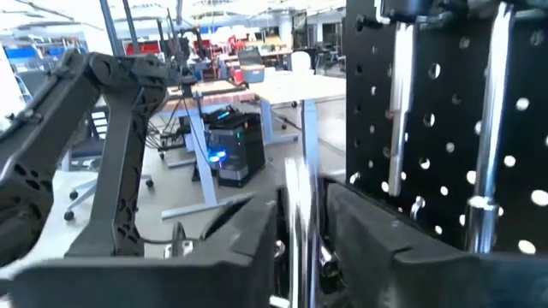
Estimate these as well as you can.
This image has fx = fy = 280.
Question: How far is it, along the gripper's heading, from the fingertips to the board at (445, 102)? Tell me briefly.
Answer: The board at (445, 102) is 4.1 cm ahead.

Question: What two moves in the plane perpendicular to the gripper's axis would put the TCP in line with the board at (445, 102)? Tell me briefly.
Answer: Go 7.5 cm to the right and 3.2 cm up.

